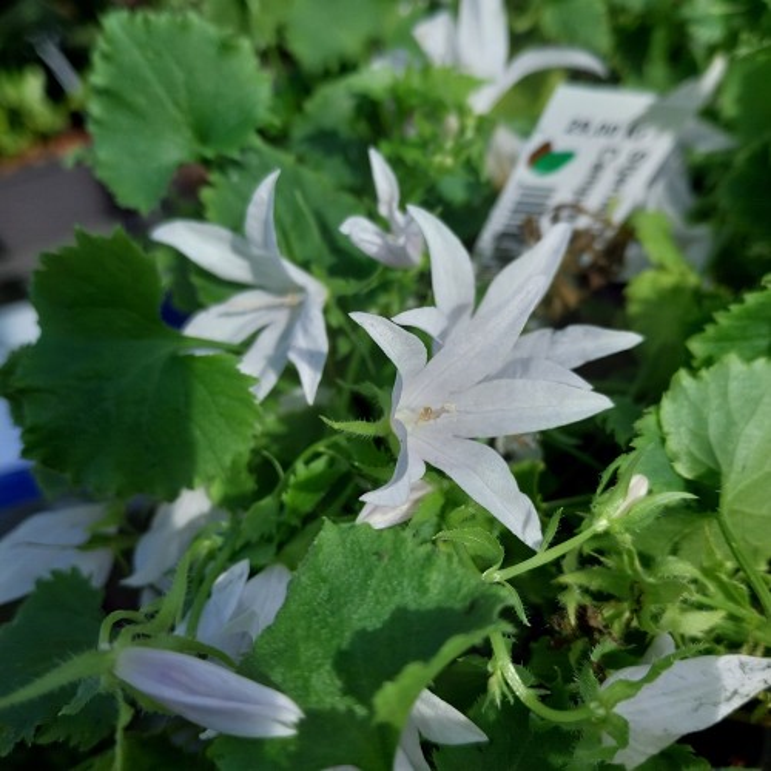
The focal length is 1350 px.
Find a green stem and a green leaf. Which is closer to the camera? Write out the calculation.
Green stem: pixel (542, 557), depth: about 15.4 cm
Green leaf: pixel (168, 101), depth: about 21.8 cm
Compare the depths: 15.4 < 21.8
Closer to the camera: green stem
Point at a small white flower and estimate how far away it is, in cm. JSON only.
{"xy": [475, 392], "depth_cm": 16.3}
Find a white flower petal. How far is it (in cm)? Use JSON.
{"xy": [208, 693], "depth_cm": 14.2}
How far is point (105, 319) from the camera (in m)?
0.190
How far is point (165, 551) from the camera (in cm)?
19.2
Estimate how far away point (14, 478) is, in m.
0.234
